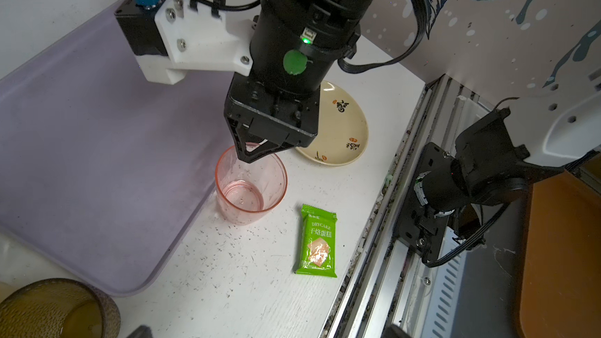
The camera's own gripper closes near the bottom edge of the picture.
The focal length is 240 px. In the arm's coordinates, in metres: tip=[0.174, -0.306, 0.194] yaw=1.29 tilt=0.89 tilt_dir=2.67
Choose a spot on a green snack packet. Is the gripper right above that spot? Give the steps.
Green snack packet: at (318, 242)
Where the gripper would land: (225, 319)
Offset right in the image ≈ 0.108 m
Offset up in the image ≈ 0.082 m
Image right, in the arm's axes = (cos(yaw), sin(yaw)) = (cos(1.29), sin(1.29)) = (0.277, 0.961)
Image up, in the arm's axes = (-sin(yaw), cos(yaw)) = (-0.961, 0.277)
Move = offset right × image right + offset up × image up = 0.108 × (0.277, 0.961) + 0.082 × (-0.961, 0.277) = (-0.049, 0.127) m
Target = tip + move = (0.174, -0.306) + (-0.049, 0.127) = (0.125, -0.179) m
Distance to move = √((-0.049)² + 0.127²) = 0.136 m
Lined up (within 0.02 m)? 0.136 ≥ 0.02, so no
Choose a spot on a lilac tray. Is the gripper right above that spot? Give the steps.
Lilac tray: at (80, 154)
Where the gripper would land: (225, 319)
Offset right in the image ≈ -0.180 m
Offset up in the image ≈ 0.166 m
Image right, in the arm's axes = (cos(yaw), sin(yaw)) = (cos(1.29), sin(1.29)) = (0.277, 0.961)
Image up, in the arm's axes = (-sin(yaw), cos(yaw)) = (-0.961, 0.277)
Move = offset right × image right + offset up × image up = -0.180 × (0.277, 0.961) + 0.166 × (-0.961, 0.277) = (-0.209, -0.127) m
Target = tip + move = (0.174, -0.306) + (-0.209, -0.127) = (-0.035, -0.433) m
Distance to move = √((-0.209)² + (-0.127)²) = 0.245 m
Lined up (within 0.02 m)? 0.245 ≥ 0.02, so no
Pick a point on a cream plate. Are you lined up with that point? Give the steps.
Cream plate: at (339, 144)
Where the gripper would land: (225, 319)
Offset right in the image ≈ 0.163 m
Offset up in the image ≈ 0.235 m
Image right, in the arm's axes = (cos(yaw), sin(yaw)) = (cos(1.29), sin(1.29)) = (0.277, 0.961)
Image up, in the arm's axes = (-sin(yaw), cos(yaw)) = (-0.961, 0.277)
Move = offset right × image right + offset up × image up = 0.163 × (0.277, 0.961) + 0.235 × (-0.961, 0.277) = (-0.181, 0.222) m
Target = tip + move = (0.174, -0.306) + (-0.181, 0.222) = (-0.007, -0.084) m
Distance to move = √((-0.181)² + 0.222²) = 0.286 m
Lined up (within 0.02 m)? 0.286 ≥ 0.02, so no
